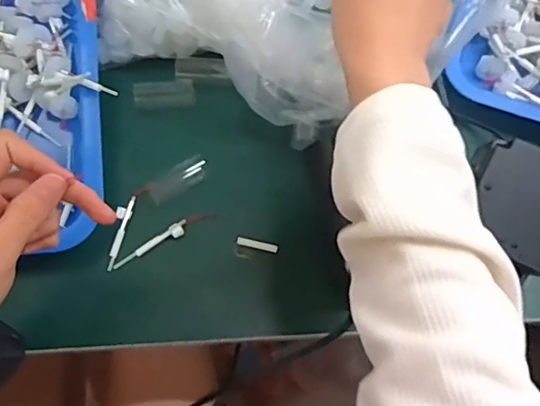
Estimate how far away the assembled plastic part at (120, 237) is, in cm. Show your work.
Edge pixels: (132, 195), (111, 271)
Actual span ≈ 6.0 cm
Span in the image = √((132 - 111)² + (271 - 195)²) = 79 px
Focal length ≈ 550 px
Depth = focal length × actual span / span in the image = 550 × 6.0 / 79 = 41.8 cm
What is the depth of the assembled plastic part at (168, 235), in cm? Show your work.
Edge pixels: (116, 270), (201, 215)
Actual span ≈ 7.7 cm
Span in the image = √((201 - 116)² + (270 - 215)²) = 101 px
Depth = focal length × actual span / span in the image = 550 × 7.7 / 101 = 41.9 cm
